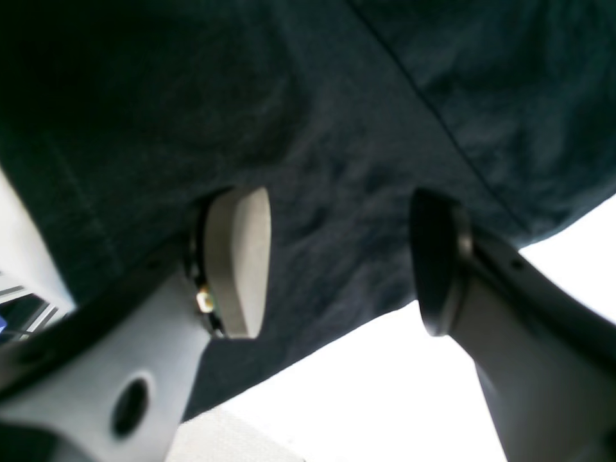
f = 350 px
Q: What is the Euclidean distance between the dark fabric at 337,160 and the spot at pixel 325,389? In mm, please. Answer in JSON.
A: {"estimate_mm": 98}
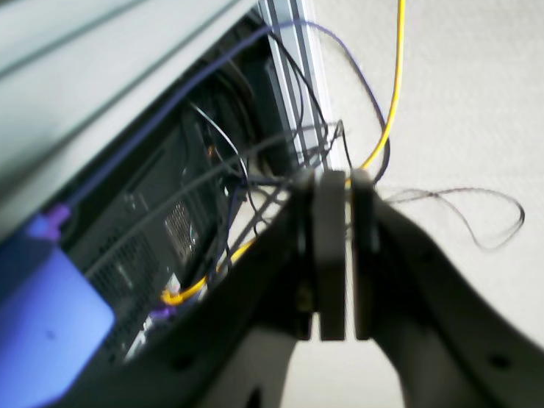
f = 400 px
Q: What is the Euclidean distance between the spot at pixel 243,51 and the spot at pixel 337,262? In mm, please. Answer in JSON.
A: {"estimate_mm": 562}
